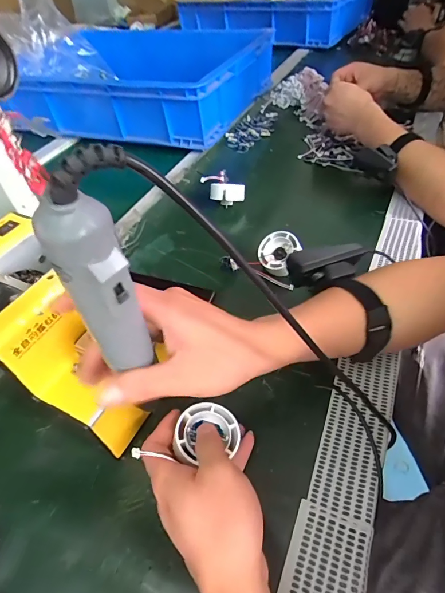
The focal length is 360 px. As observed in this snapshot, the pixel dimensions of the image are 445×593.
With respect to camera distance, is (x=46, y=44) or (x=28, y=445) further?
(x=46, y=44)

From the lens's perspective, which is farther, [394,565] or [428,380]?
[428,380]

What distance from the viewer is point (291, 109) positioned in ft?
2.830

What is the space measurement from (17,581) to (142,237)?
414 mm

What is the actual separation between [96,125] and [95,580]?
822 mm

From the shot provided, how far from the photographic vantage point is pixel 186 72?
1.119 m

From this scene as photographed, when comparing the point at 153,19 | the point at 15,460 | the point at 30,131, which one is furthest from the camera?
the point at 153,19

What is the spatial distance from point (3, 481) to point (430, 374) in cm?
53.2

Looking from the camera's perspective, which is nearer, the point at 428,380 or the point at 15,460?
the point at 15,460

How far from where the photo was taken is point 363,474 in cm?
29.0

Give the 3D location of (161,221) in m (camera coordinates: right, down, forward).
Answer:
(-0.095, -0.118, 0.577)

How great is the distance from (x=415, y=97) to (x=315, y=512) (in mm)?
868

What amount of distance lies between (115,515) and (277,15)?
1.390 meters

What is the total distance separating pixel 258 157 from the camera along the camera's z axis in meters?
0.712

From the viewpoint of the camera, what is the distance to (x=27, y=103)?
851mm

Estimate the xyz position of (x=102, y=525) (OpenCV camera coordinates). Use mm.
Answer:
(-97, 187, 286)

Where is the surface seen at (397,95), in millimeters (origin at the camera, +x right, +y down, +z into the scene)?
(382, -435, 782)

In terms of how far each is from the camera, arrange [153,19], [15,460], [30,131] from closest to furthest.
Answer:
1. [15,460]
2. [30,131]
3. [153,19]

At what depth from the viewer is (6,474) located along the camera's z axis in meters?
0.326

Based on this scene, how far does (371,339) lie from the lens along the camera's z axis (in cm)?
30.7

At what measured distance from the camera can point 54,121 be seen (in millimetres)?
850

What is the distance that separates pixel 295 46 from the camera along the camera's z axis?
1.206 metres

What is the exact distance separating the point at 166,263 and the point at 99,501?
0.306 m
